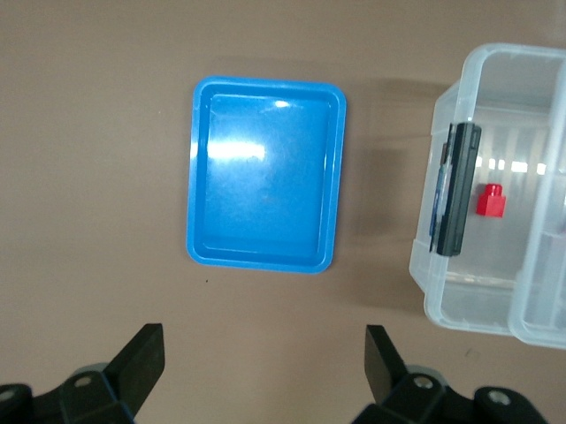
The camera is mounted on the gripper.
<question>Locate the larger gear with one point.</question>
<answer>I don't see the larger gear anywhere in the frame.</answer>
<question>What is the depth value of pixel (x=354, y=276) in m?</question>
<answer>The camera sees pixel (x=354, y=276) at a depth of 0.643 m.</answer>
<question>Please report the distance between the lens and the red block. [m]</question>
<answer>The distance from the camera to the red block comes out to 0.588 m.</answer>
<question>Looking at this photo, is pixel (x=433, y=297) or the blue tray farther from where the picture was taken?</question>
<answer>Of pixel (x=433, y=297) and the blue tray, the camera is farther from the blue tray.</answer>
